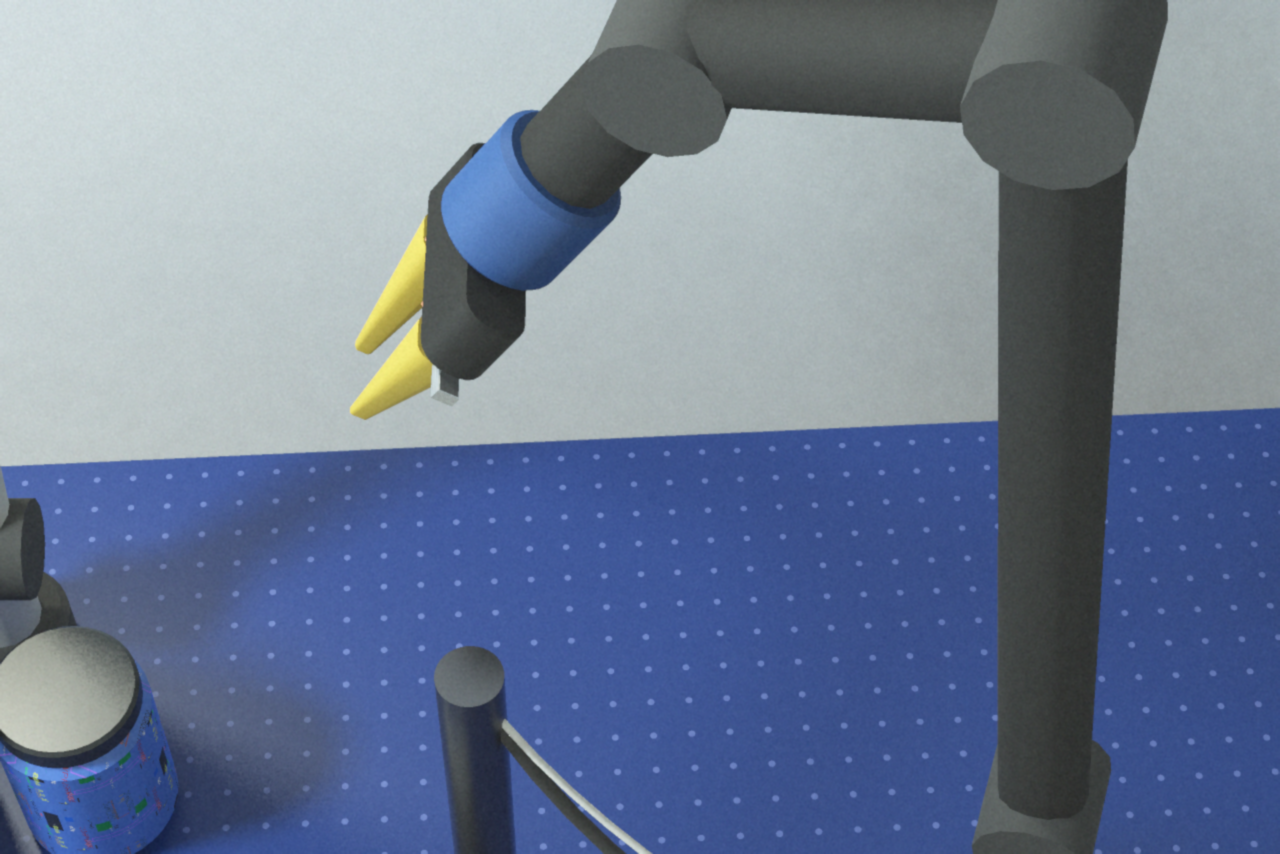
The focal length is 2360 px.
Operator: Give me the depth of the point at (547, 274).
A. 35.5 cm
B. 56.1 cm
C. 88.5 cm
D. 22.5 cm
Robot: C.
Operator: Depth to the jar located at (84, 743), please.
A. 168.5 cm
B. 114.4 cm
Robot: B.
Operator: Which lies at the greater depth: the point at (98, 633) or the point at (809, 80)?
A. the point at (98, 633)
B. the point at (809, 80)
Robot: A.
Operator: What's the z-distance of the point at (94, 803) from the camera?
A. 117.7 cm
B. 197.4 cm
Robot: A.
Operator: Let me know the depth of the point at (10, 628).
A. 75.0 cm
B. 125.9 cm
Robot: B.
Operator: What's the camera's distance to the point at (1, 588)?
A. 174.8 cm
B. 121.2 cm
Robot: B.
